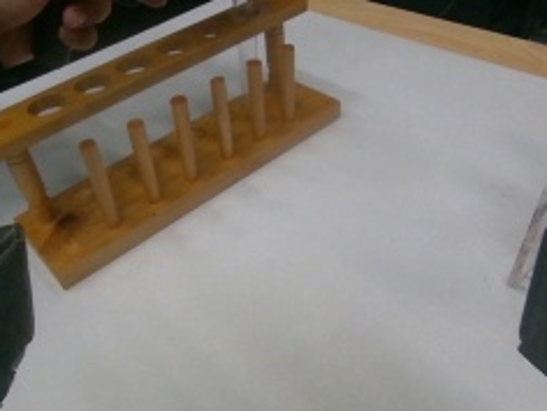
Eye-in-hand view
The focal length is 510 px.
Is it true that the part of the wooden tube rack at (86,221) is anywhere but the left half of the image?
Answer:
No.
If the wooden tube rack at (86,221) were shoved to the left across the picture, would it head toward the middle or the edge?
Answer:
The edge.
